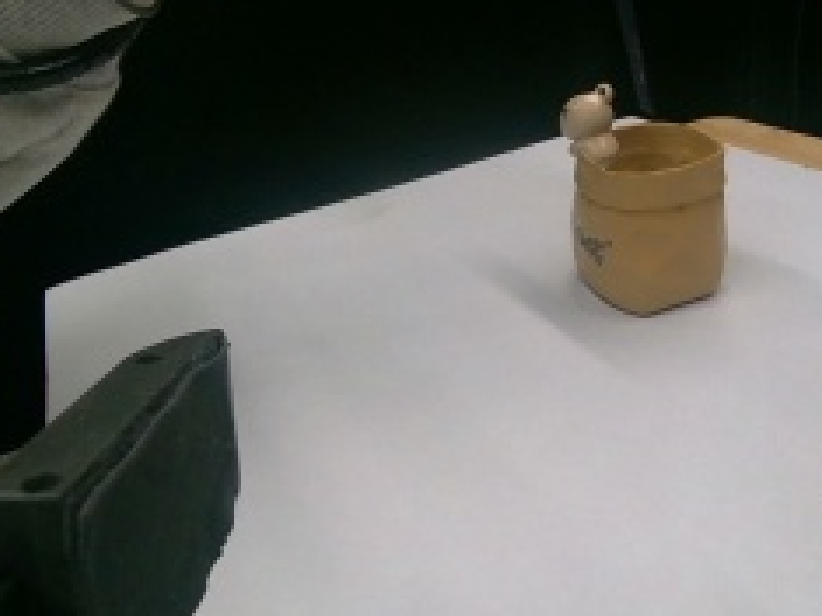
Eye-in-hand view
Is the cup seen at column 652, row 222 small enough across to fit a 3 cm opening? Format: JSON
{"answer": false}
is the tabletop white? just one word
yes
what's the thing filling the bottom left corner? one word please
gripper
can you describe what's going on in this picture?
a tan pot shaped like a little sack, with a small pale animal figure on its rim, sits on a white tabletop. a dark gripper finger pokes in at the lower left, and some light-coloured fabric shows in the top left corner. the background behind the table is mostly black.
